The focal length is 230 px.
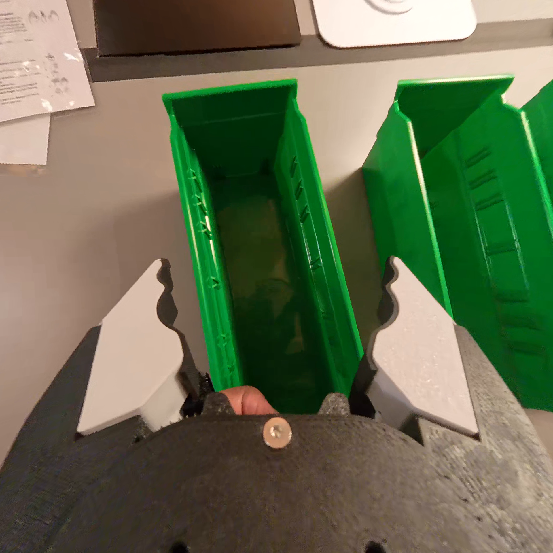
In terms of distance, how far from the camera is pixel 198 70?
11.44 inches

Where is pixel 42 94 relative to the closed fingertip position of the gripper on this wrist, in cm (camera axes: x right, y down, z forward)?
(-27.1, -19.4, 11.6)

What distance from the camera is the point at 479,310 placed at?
0.244 meters

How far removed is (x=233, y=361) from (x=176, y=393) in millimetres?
136

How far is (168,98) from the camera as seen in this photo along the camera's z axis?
0.568 feet

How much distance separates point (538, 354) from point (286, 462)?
0.272 metres

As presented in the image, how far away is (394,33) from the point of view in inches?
12.35

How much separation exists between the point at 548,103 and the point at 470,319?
21.9 cm

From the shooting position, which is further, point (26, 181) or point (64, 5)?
point (64, 5)

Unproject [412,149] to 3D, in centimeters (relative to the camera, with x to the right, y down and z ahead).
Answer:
(10.8, -10.1, 18.5)

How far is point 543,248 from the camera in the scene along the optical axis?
189 mm

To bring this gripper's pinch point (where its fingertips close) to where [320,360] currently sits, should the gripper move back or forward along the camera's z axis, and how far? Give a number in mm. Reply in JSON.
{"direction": "forward", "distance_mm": 99}

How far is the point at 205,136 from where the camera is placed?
0.695 ft

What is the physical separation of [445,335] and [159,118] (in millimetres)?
351

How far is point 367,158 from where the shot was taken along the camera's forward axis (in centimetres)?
27.4

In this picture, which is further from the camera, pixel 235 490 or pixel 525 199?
pixel 525 199

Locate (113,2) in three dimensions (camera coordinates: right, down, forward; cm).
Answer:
(-20.6, -34.6, 29.3)

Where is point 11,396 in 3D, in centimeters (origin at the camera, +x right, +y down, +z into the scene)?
(-26.6, 12.0, 23.3)

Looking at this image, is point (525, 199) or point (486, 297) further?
point (486, 297)

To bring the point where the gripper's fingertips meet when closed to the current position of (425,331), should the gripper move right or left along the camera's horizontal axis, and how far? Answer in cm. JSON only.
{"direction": "right", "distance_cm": 5.1}

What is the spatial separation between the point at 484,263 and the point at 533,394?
122mm

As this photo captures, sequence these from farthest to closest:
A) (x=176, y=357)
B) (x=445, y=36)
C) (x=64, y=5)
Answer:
1. (x=445, y=36)
2. (x=64, y=5)
3. (x=176, y=357)

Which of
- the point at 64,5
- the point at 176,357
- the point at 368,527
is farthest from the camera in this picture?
the point at 64,5

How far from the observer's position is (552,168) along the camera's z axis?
0.731 feet

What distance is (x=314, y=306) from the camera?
0.232 metres

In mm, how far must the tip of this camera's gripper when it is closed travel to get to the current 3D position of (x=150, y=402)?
109

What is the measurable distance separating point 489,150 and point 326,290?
0.680ft
